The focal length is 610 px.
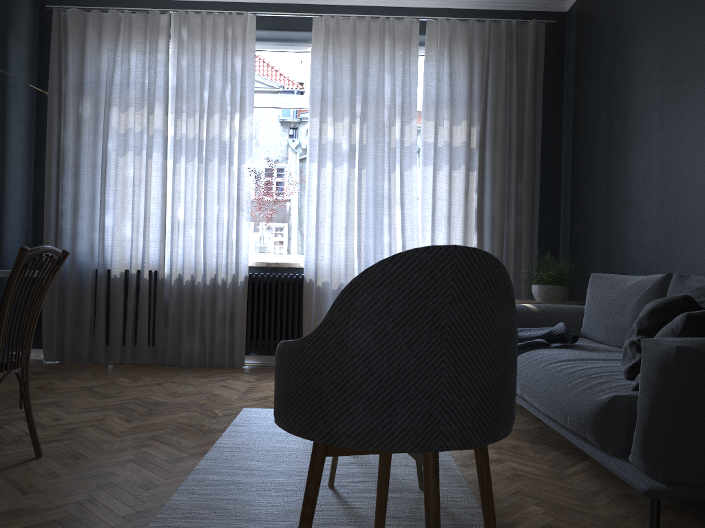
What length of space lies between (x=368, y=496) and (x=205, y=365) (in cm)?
299

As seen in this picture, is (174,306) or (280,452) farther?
(174,306)

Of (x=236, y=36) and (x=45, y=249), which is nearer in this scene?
(x=45, y=249)

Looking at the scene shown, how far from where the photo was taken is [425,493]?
4.53ft

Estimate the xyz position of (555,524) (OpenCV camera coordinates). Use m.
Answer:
(0.62, 0.76, 1.85)

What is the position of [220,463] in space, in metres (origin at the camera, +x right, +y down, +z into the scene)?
(-0.51, 0.73, 2.35)

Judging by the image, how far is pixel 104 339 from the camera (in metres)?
4.78

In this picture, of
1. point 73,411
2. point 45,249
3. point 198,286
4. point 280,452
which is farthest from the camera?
point 198,286

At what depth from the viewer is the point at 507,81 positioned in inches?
188

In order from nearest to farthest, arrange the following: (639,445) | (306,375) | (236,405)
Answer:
(306,375) → (639,445) → (236,405)

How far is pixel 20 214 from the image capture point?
15.7 ft

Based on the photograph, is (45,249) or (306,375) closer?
(306,375)

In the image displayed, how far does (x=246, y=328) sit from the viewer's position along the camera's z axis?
4.92 m

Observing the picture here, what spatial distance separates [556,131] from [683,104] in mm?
1819

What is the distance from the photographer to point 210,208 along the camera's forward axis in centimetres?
474

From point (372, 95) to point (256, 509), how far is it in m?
3.63

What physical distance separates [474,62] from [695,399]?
377 cm

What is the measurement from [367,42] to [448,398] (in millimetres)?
3983

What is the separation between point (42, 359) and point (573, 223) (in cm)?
434

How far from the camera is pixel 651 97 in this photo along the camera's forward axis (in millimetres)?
3507

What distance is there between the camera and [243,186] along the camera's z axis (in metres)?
4.74

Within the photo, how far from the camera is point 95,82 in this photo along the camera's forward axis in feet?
15.6

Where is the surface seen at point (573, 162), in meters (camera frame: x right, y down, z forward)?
(1.71, -0.86, 4.73)
